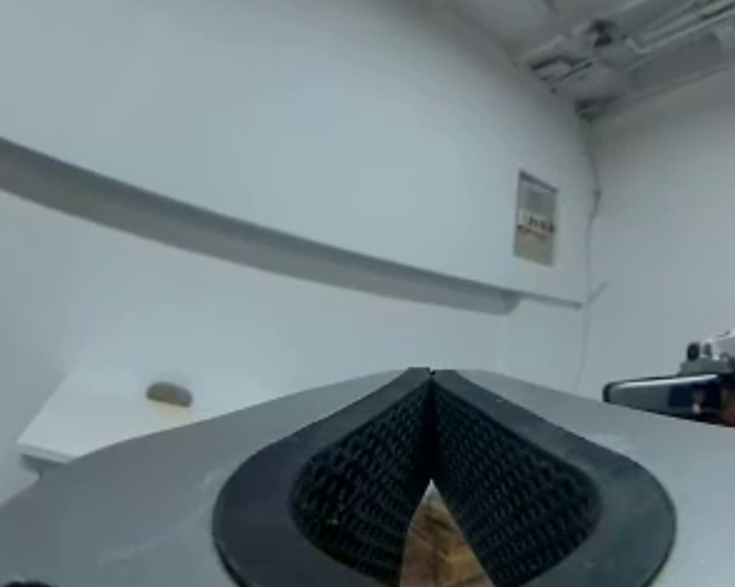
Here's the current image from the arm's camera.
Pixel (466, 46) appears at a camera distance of 6.7 feet.
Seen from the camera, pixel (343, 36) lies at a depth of 5.4 feet.
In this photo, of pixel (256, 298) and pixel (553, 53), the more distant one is pixel (553, 53).
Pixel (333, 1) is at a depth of 5.2 feet.
